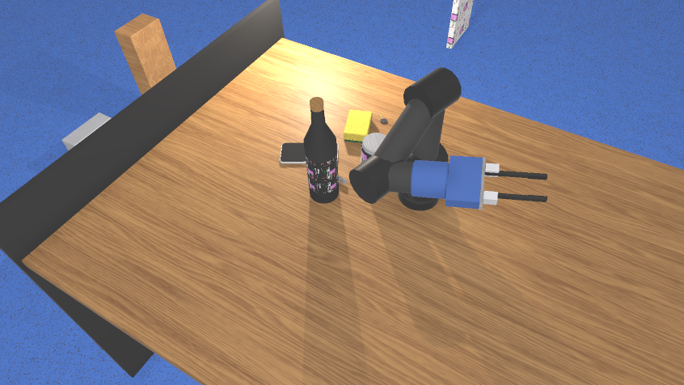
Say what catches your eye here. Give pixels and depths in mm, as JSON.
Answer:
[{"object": "sponge", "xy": [357, 125], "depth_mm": 1379}, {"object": "bottle", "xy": [321, 156], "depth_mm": 1112}]

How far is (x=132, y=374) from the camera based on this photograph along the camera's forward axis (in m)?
1.73

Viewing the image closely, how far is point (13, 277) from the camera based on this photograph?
2.02 meters

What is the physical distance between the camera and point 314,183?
1.19 metres

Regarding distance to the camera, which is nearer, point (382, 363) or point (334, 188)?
point (382, 363)

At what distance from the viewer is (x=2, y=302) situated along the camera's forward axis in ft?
6.39

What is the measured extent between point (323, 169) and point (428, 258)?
32.0 centimetres

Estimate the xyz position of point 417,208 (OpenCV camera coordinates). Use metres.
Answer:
(0.188, 0.039, 1.208)

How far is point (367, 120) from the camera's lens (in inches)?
54.83

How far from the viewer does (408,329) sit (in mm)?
1020

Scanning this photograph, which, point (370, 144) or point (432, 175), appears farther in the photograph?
point (370, 144)

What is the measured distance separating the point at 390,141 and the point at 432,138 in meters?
0.14

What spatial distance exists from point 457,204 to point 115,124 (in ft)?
2.88

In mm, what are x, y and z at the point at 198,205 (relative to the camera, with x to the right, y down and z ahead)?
(-367, 32, 1252)

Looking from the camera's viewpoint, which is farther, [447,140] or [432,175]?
[447,140]

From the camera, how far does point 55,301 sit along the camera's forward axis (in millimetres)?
1297

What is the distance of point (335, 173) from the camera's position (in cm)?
118.1

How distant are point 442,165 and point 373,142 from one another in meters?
0.30
